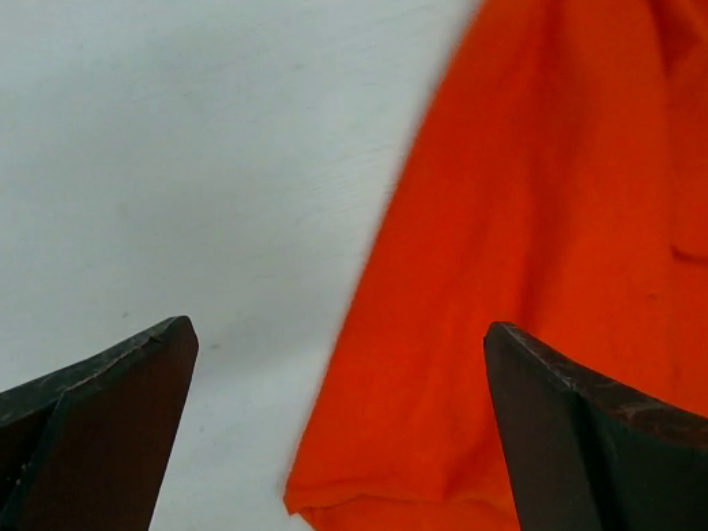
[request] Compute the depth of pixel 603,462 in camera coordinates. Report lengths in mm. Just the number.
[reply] 78
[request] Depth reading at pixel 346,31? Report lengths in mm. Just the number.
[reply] 269
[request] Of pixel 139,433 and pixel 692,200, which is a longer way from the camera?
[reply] pixel 692,200
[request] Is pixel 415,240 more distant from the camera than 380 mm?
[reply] No
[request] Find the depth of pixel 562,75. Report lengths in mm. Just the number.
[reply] 256
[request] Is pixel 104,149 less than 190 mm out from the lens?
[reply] No
